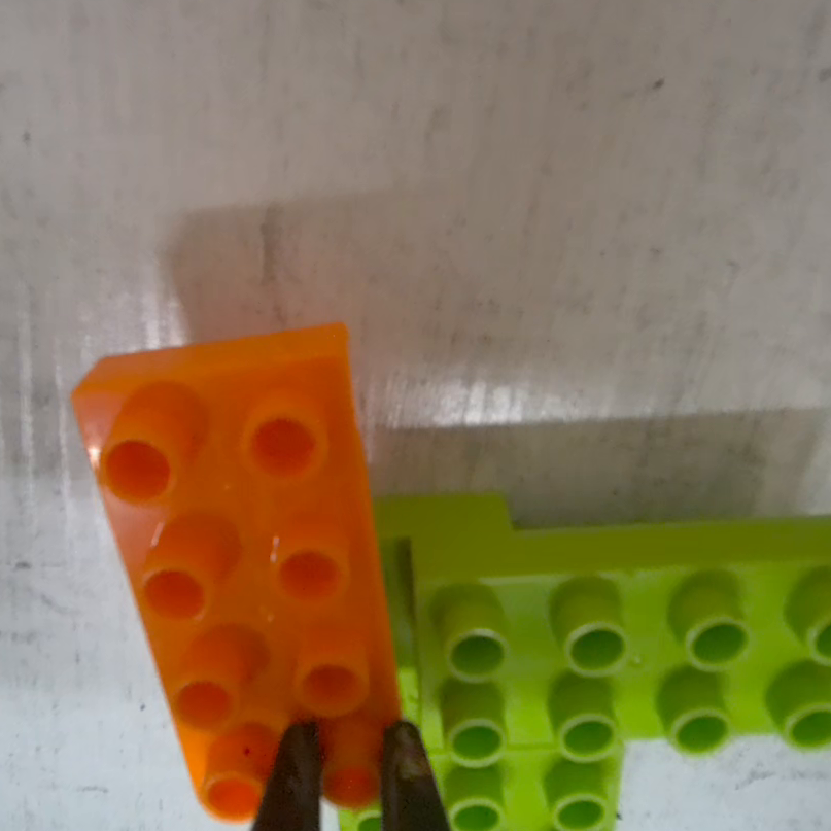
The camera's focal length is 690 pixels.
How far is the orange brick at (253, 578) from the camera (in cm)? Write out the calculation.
Actual size ≈ 3.1 cm
Edges: (136, 596), (378, 560)
Apparent size = √((378 − 136)² + (596 − 560)²) = 245 px
Depth = focal length × actual size ÷ apparent size = 690 × 3.1 ÷ 245 = 8.7 cm
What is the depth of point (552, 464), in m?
0.115
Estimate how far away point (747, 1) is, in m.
0.089
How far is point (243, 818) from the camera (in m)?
0.099
